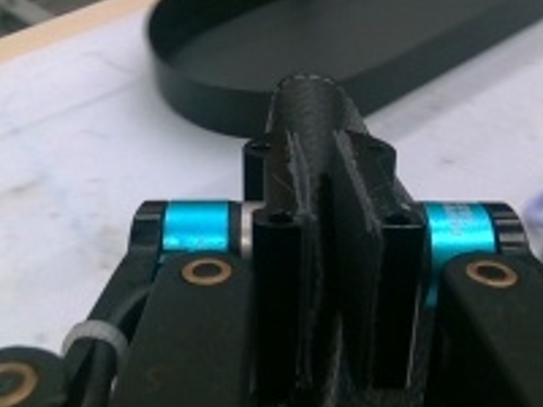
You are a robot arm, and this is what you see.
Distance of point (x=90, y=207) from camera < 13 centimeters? Nope
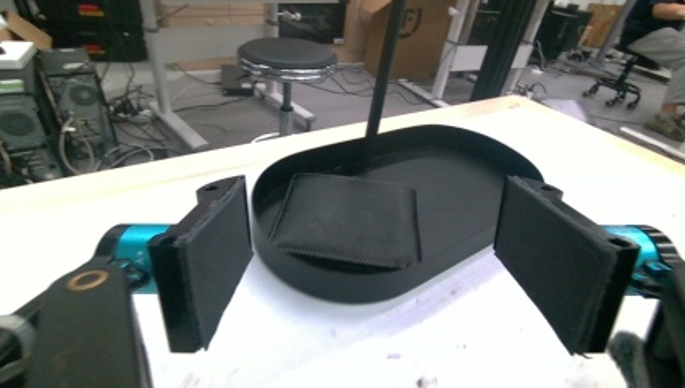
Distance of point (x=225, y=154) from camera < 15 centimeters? Nope
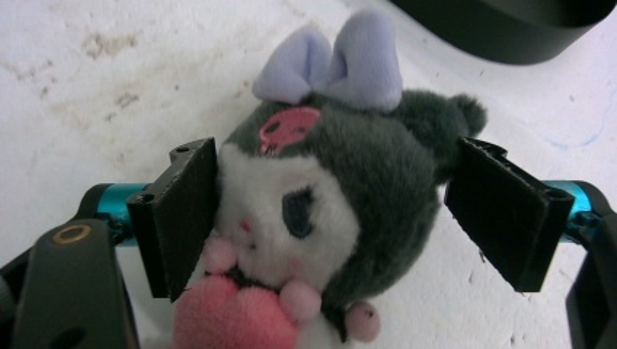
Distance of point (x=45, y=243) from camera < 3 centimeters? Nope
